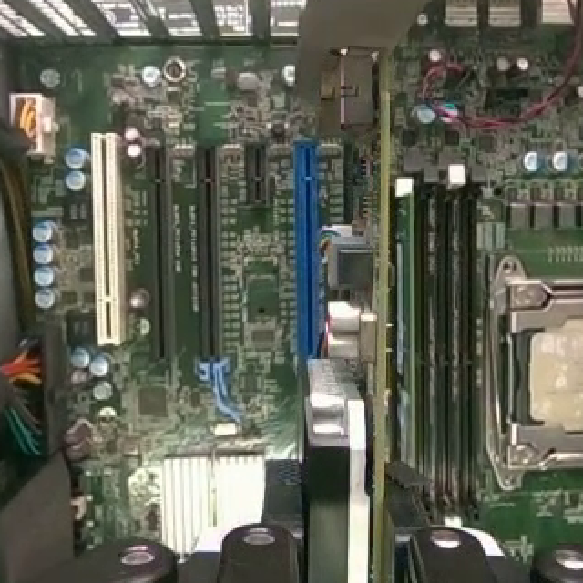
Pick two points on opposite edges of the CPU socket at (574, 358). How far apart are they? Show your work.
Real span ~ 8.2 cm
Opposite edges: (574, 279), (574, 467)
Span in the image = 467 - 279 = 188 px
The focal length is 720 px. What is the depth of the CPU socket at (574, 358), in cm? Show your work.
Depth = focal length * real span / span in the image = 720 * 8.2 / 188 = 31.4 cm
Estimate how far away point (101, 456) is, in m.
0.31
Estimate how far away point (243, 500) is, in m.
0.30
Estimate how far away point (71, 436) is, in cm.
29.4
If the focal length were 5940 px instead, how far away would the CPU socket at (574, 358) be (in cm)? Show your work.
Depth = focal length * real span / span in the image = 5940 * 8.2 / 188 = 259.1 cm
